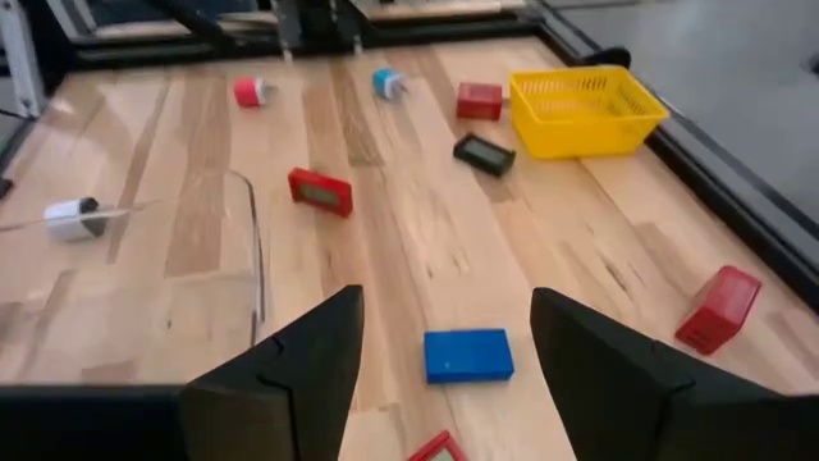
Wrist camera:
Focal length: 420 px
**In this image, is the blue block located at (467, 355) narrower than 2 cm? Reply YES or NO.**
NO.

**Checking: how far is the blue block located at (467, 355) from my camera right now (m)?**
0.301 m.

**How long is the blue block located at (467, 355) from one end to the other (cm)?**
6.2 cm.

